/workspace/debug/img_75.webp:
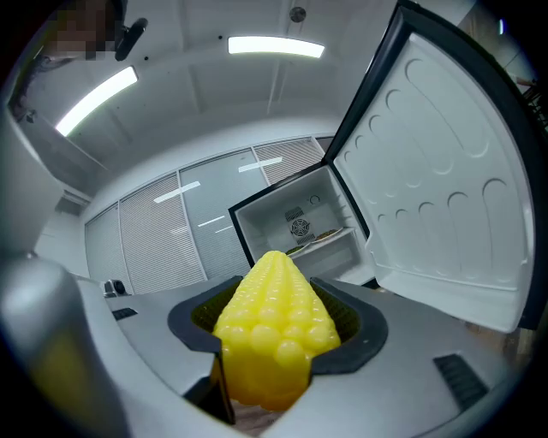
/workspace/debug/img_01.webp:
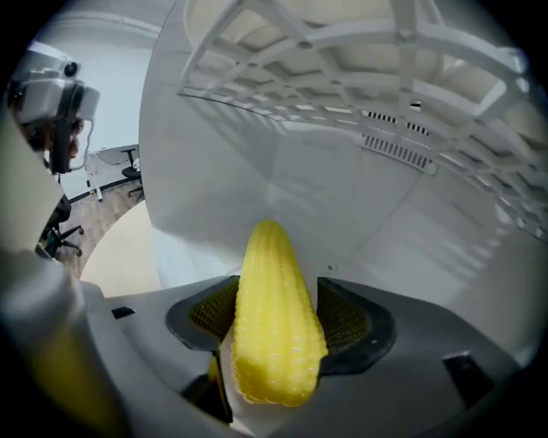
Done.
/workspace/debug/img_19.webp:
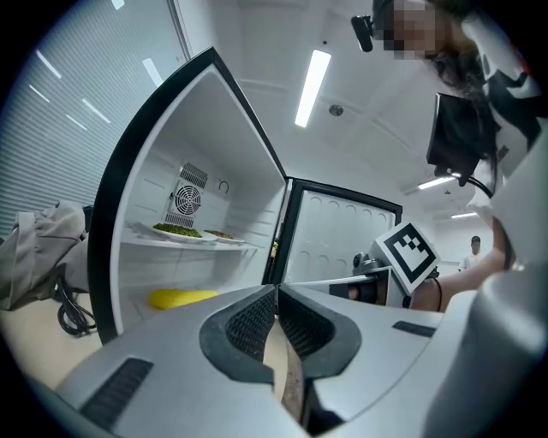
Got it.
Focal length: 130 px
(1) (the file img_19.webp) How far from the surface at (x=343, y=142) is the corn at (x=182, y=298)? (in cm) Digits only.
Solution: 367
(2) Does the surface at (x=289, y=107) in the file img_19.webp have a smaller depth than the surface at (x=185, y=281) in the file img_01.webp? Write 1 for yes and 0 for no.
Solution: 0
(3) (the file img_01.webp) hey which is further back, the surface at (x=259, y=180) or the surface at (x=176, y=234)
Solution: surface at (x=259, y=180)
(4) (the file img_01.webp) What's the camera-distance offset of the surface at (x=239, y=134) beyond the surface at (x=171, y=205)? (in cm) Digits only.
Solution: 2
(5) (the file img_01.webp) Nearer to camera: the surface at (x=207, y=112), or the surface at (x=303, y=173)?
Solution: surface at (x=207, y=112)
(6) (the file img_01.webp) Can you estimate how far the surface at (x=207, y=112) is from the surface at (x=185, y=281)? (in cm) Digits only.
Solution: 18
